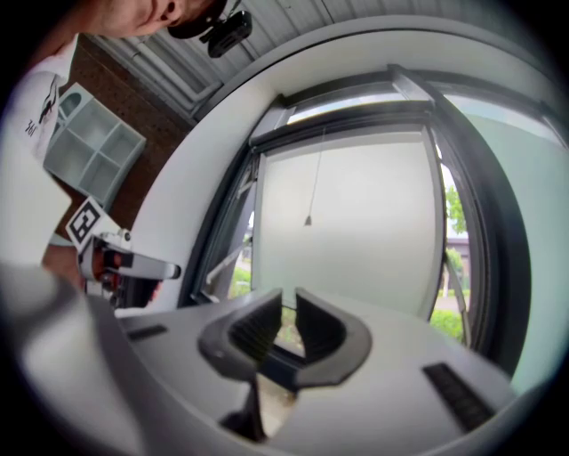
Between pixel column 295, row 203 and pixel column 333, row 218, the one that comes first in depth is pixel column 333, row 218.
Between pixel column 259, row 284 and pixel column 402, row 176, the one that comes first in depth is pixel column 402, row 176.
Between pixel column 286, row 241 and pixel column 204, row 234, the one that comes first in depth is pixel column 204, row 234.
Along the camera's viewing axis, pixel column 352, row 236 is 473 mm out.
